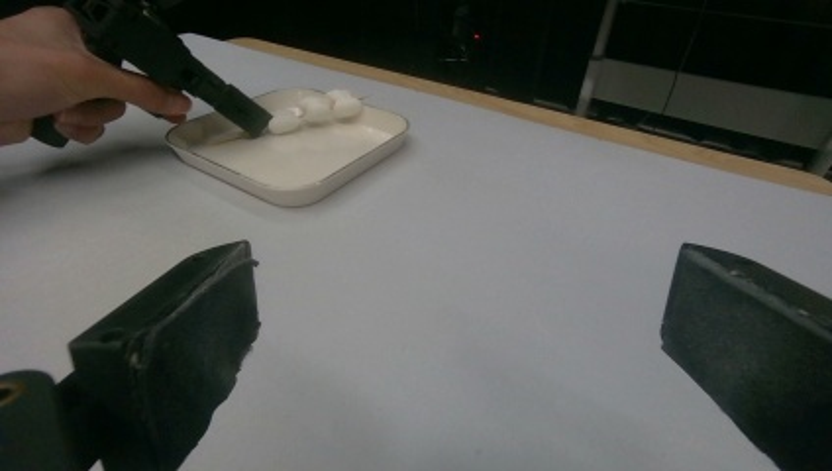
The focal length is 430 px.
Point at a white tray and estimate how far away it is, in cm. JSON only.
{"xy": [289, 167], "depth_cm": 32.3}
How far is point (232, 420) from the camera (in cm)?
16.6
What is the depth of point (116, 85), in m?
0.271
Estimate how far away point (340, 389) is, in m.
0.179
